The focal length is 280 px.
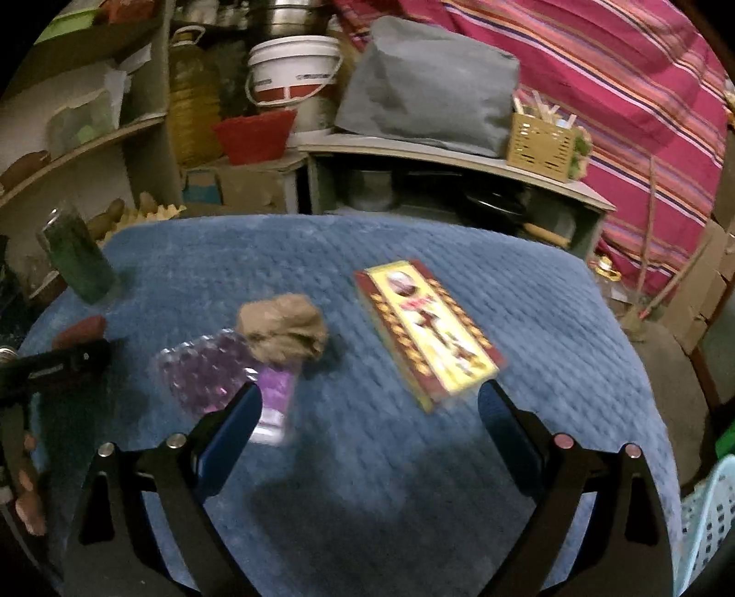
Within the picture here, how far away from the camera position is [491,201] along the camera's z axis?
608 millimetres

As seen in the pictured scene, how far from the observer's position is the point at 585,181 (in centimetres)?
75.3

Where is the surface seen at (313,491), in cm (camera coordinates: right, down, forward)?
(-2.8, 9.7, 11.9)

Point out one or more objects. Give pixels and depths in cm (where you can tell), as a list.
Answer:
- light blue basket (707, 519)
- crumpled brown paper ball (283, 332): 14.7 cm
- clear purple blister pack (216, 374)

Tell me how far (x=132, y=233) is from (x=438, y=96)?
673 mm

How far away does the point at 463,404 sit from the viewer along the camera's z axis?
15.9 centimetres

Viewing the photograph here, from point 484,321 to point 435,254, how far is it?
0.303ft

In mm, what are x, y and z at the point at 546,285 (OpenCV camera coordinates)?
(177, -16, 242)

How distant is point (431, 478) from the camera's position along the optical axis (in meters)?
0.125

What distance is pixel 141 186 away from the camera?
581 millimetres

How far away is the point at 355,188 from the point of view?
72.1 cm

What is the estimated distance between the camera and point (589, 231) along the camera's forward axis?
0.523 m

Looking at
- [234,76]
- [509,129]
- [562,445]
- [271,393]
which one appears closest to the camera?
[562,445]

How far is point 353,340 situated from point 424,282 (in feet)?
0.230

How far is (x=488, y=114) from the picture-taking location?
19.70 inches

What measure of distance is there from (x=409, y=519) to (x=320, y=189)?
703mm

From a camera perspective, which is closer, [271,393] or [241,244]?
[271,393]

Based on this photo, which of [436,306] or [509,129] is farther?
[509,129]
